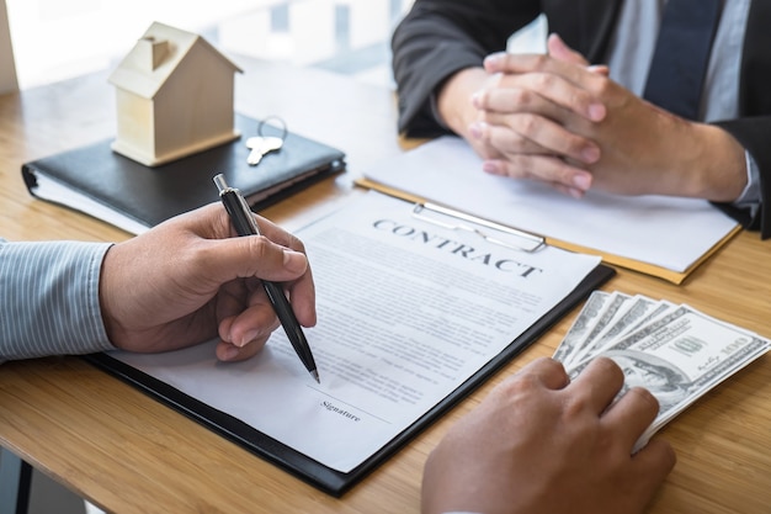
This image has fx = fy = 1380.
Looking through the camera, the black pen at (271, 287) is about 89.2 centimetres away.
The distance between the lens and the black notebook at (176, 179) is 109.9 centimetres.
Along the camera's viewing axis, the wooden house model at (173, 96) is 112.1 centimetres out.
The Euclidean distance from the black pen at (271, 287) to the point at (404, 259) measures 15.1 centimetres.
